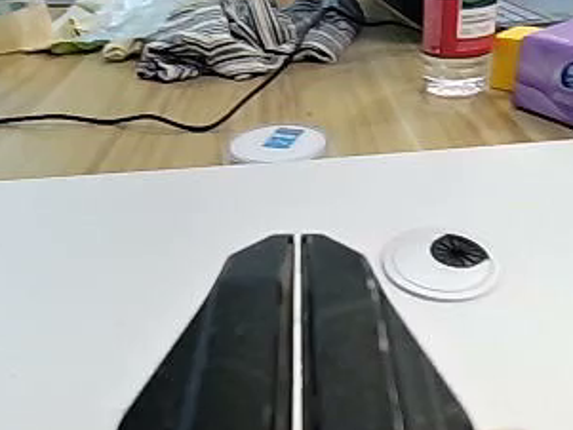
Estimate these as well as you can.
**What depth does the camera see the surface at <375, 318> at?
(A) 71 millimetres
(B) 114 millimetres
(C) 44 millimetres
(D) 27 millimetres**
(A)

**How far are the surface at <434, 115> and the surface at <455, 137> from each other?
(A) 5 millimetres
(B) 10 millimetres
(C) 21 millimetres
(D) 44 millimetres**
(D)

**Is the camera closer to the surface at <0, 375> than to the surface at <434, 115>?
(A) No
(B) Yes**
(B)

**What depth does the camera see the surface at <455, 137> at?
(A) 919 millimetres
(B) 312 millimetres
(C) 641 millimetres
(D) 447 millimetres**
(D)

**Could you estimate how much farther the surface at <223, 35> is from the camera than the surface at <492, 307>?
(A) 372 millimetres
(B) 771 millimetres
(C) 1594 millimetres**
(A)

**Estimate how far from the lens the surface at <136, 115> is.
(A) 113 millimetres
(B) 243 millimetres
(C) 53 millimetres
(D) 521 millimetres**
(D)

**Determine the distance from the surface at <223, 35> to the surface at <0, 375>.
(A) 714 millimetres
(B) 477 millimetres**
(B)

